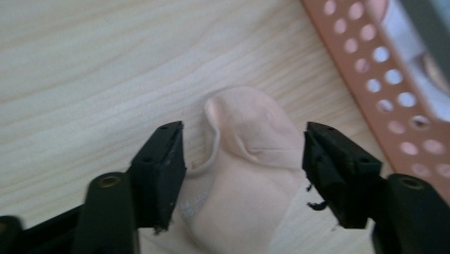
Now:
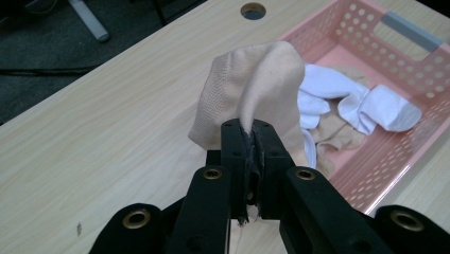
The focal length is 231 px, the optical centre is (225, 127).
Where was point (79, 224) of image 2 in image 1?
out of view
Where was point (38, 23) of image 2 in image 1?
out of view
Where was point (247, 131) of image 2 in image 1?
moved
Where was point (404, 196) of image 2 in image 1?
out of view
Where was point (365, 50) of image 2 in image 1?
out of view
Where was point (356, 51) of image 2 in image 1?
out of view
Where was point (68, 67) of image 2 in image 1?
out of view
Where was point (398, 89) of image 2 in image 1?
out of view
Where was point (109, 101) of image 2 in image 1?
out of view
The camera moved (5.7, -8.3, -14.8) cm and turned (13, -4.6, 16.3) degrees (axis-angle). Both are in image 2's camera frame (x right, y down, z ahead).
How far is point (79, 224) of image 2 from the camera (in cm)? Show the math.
Match in image 1: out of view, so can't triangulate
Depth ≈ 29.6 cm
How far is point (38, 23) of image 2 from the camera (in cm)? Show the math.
Match in image 1: out of view, so can't triangulate
Depth ≈ 134.7 cm
